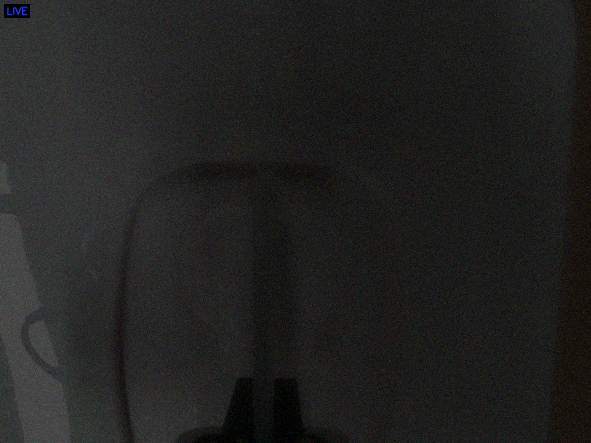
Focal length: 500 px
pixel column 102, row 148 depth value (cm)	18.0
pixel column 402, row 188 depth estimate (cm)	20.8
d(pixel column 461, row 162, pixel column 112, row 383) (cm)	16.6
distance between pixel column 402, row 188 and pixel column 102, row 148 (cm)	11.8
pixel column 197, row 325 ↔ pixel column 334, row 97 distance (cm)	10.3
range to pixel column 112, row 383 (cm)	19.0
